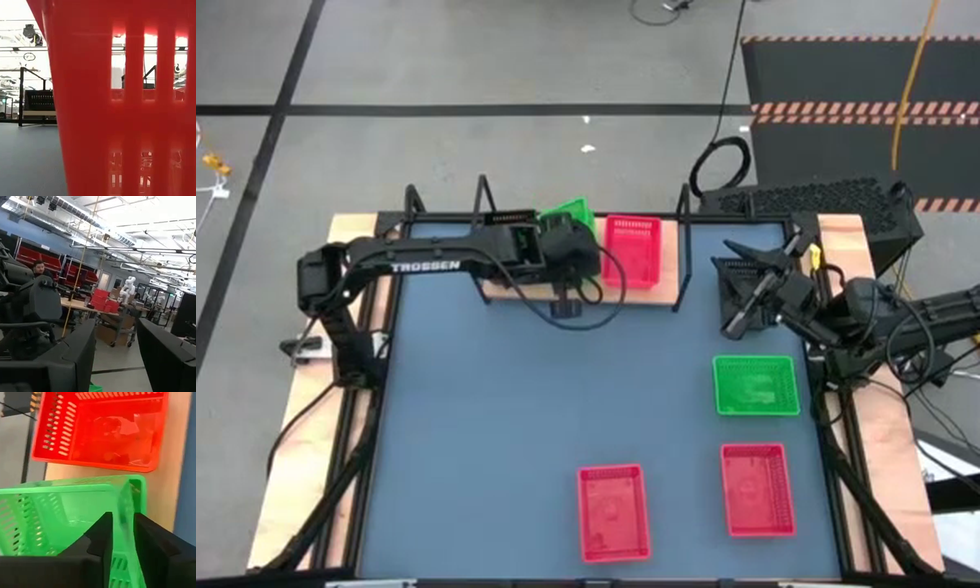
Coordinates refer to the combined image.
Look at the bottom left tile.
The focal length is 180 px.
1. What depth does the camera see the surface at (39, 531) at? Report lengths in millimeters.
202 millimeters
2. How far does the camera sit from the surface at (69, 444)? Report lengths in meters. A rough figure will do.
0.27 meters
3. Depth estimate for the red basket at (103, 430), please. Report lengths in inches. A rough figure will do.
10 inches
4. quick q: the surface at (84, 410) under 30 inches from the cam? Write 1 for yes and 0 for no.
1
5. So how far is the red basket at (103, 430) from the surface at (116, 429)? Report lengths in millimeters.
21 millimeters
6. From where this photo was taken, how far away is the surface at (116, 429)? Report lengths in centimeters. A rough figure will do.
25 centimeters
